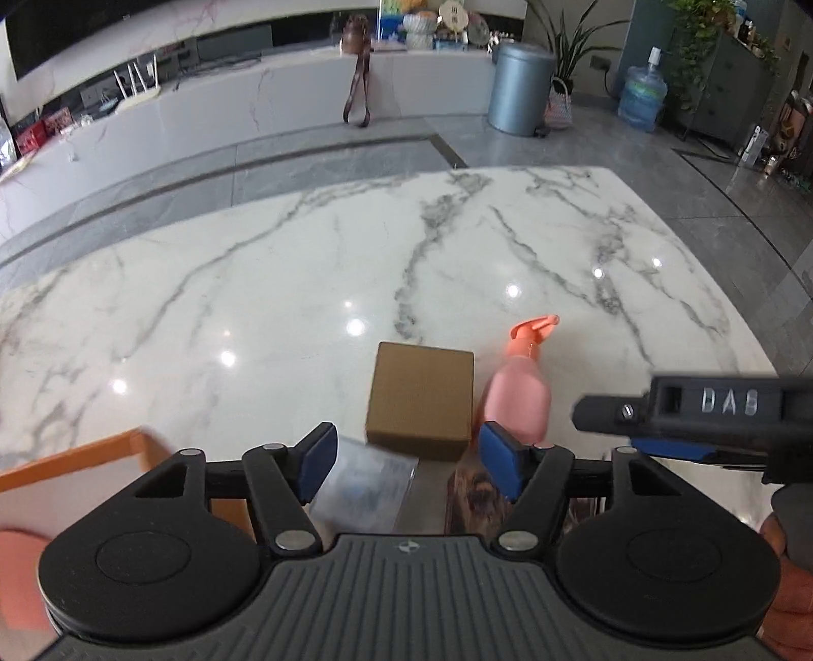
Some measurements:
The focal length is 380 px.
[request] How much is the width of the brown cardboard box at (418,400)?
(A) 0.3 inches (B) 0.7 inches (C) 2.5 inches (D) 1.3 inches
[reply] (C)
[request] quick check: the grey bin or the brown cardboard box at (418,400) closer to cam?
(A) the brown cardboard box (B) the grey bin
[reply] (A)
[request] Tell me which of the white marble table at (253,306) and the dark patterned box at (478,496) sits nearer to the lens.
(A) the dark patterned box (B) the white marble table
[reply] (A)
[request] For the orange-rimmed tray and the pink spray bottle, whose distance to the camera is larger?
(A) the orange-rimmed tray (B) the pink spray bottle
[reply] (B)
